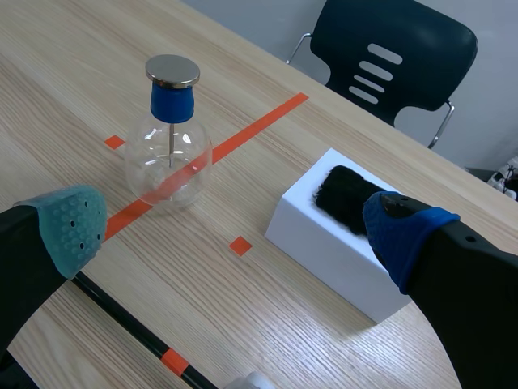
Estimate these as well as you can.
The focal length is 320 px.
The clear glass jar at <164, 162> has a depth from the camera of 12.1 inches.
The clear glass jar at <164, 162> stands 4.1 inches high.
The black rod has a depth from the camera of 10.0 inches.
